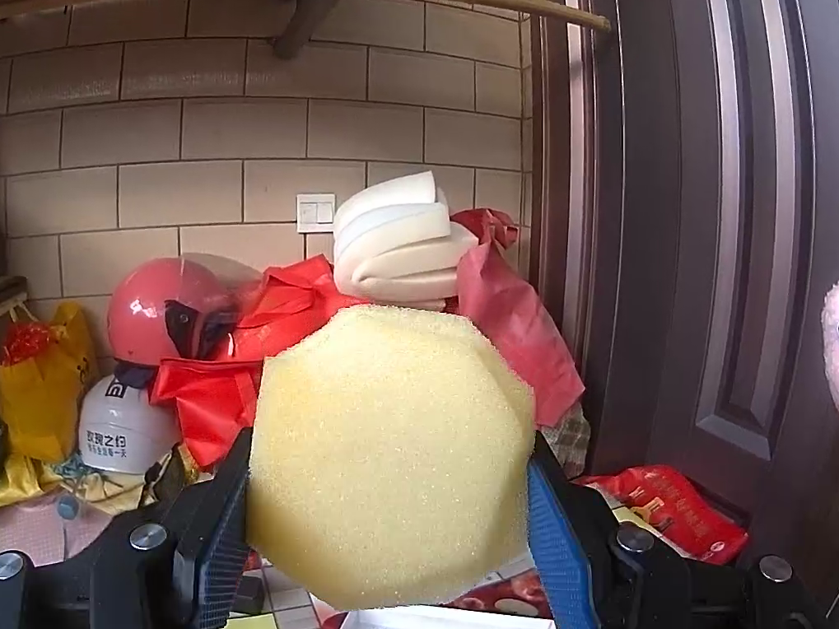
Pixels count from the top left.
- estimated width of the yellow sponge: 6 cm
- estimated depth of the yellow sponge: 10 cm
